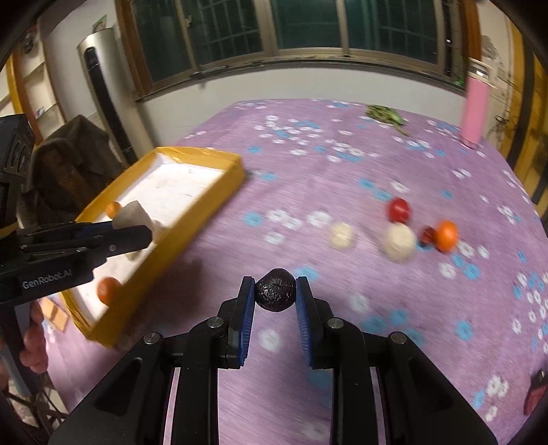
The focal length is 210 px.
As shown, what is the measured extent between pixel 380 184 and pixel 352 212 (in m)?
0.077

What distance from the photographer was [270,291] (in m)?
0.109

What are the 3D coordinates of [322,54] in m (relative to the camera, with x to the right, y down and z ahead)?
(0.306, -1.066, 0.933)

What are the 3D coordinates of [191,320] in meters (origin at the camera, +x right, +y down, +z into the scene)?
(-0.077, 0.088, 0.177)

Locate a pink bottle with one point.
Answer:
[474, 111]

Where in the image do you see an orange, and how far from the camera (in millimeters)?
(445, 234), 166 millimeters

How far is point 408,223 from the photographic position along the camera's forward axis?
8.46 inches

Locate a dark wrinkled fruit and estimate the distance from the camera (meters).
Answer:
[276,289], 0.109 meters

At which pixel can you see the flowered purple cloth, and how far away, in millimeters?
(342, 171), 295 millimeters

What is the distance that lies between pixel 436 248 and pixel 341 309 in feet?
0.446

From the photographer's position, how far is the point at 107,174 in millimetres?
808

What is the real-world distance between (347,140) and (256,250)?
286 millimetres

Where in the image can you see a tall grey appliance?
(102, 99)

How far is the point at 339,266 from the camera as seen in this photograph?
0.196m

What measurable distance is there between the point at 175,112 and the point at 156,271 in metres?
1.791

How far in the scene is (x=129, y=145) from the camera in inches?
56.11

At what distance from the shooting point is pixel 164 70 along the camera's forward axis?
1.288m

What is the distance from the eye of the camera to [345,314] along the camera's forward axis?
0.163m

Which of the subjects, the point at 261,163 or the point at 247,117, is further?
the point at 247,117

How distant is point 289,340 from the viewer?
15.7 centimetres

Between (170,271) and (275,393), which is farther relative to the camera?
(170,271)

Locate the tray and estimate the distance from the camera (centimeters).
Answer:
[206, 201], 24.9 centimeters

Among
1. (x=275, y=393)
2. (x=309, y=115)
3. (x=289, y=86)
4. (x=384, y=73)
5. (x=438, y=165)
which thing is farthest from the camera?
(x=289, y=86)
